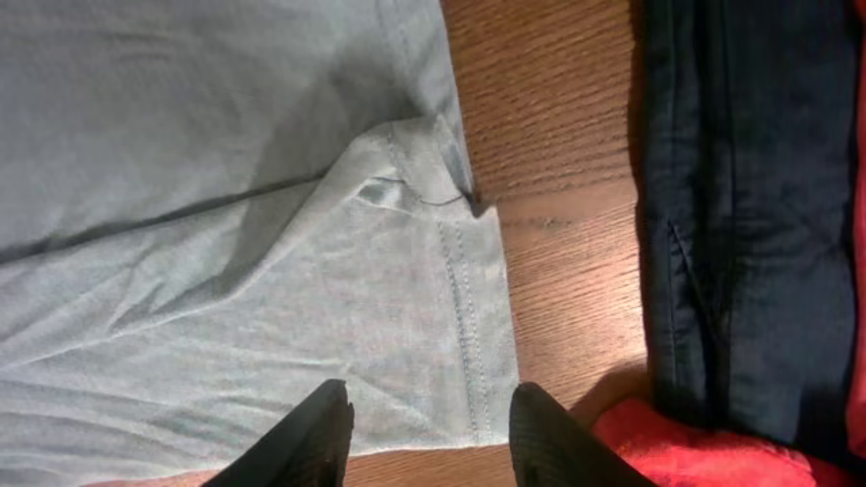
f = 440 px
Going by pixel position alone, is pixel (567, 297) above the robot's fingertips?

Yes.

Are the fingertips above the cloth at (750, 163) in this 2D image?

No.

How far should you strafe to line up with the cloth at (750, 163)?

Right by 10.3 cm.

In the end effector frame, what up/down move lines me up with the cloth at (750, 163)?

Up by 3.6 cm.

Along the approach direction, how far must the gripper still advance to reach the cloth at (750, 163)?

Around 6.7 cm.

